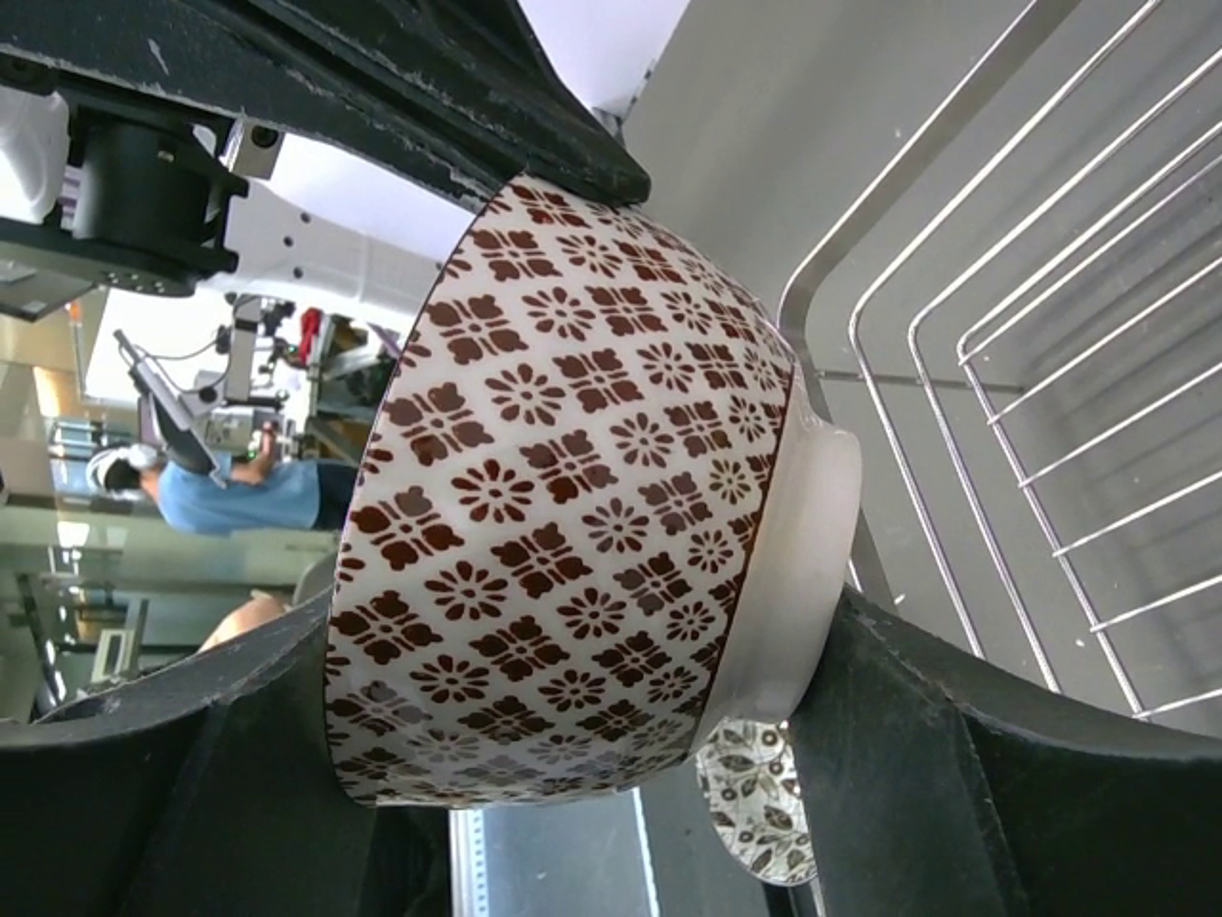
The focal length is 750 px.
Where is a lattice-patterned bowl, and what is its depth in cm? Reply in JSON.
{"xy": [600, 533], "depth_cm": 8.9}
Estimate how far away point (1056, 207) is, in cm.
31.8
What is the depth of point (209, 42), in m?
0.100
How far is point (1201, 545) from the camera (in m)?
0.255
